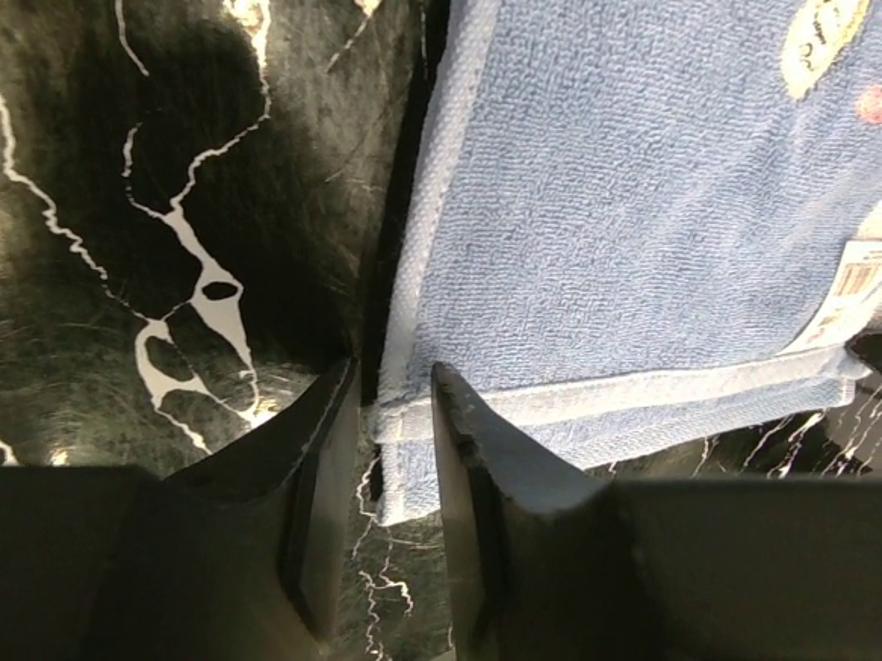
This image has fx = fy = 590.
Input: How far must the jaws travel forward to reach the level of the small white label at (846, 312)? In centimeters, please.
Output: 6.2
Input: Is the separation between the light blue bear-face towel at (648, 180) and the tool tip below 20 cm? (yes/no)
Output: yes
Input: With respect to the gripper, is the small white label at (846, 312) located on the left or on the right?
Output: right
